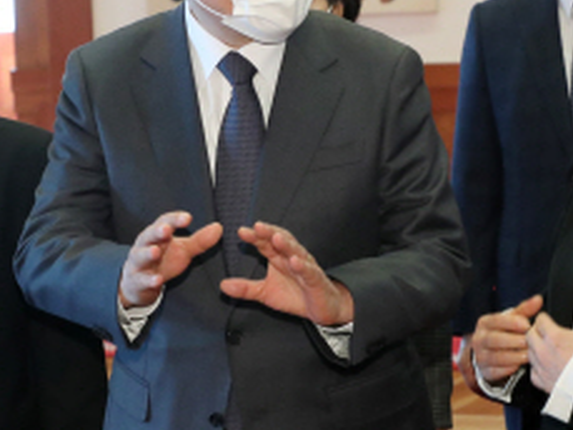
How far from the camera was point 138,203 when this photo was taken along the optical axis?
241 centimetres

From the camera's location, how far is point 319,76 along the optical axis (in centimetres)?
244

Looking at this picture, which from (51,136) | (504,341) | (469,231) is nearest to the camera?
(504,341)

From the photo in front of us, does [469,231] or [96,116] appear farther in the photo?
[469,231]

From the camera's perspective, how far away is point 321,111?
7.88 feet

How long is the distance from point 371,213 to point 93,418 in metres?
0.66

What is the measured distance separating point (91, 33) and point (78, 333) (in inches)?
238

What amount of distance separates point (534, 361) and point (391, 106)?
1.68 ft

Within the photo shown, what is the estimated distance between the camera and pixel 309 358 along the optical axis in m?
2.34

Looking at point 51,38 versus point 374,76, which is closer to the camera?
point 374,76

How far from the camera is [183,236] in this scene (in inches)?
92.2

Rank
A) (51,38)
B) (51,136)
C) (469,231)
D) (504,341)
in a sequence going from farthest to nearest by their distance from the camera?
(51,38), (469,231), (51,136), (504,341)

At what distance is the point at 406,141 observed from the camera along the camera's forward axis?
96.1 inches

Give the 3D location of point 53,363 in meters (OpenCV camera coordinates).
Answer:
(-0.42, 0.27, 2.68)

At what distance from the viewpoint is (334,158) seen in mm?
2381

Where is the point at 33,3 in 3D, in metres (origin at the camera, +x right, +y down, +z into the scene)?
(-1.46, -1.22, 8.63)

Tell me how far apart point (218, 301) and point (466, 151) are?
1.30 metres

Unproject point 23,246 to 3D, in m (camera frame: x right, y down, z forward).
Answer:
(-0.43, 0.05, 2.46)

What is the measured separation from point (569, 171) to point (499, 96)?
281 millimetres

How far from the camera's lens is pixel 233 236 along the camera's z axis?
7.83 feet

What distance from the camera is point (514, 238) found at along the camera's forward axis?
343cm

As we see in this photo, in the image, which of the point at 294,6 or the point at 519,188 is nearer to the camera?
the point at 294,6

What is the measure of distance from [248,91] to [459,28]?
18.6 feet
